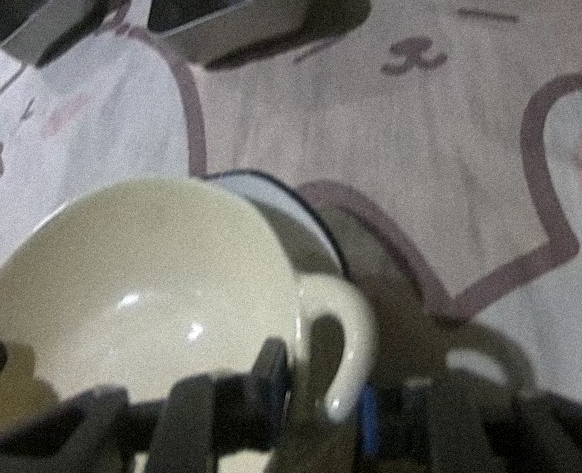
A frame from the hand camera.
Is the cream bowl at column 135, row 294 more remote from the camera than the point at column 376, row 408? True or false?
True.
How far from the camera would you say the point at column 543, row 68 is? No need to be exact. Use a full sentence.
The distance from the camera to the point at column 543, row 68 is 24cm.
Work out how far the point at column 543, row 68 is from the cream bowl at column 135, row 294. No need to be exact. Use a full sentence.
distance from the point at column 543, row 68 to the cream bowl at column 135, row 294 is roughly 23cm
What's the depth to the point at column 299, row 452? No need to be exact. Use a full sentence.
Judging by eye, the point at column 299, row 452 is 12cm from the camera.
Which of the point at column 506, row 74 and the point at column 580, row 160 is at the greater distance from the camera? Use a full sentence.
Measured from the camera, the farther of the point at column 506, row 74 and the point at column 580, row 160 is the point at column 506, row 74.
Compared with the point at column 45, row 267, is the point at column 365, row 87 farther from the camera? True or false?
True.
